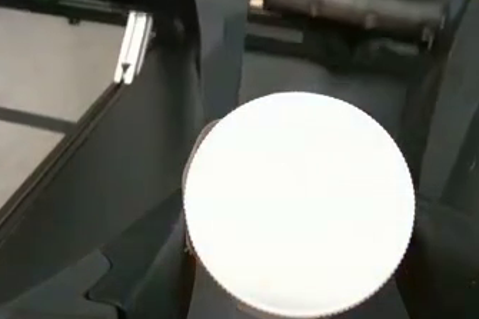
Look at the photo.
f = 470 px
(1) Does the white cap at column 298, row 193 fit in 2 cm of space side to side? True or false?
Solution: False.
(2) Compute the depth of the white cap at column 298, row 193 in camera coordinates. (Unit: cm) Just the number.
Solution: 8.9
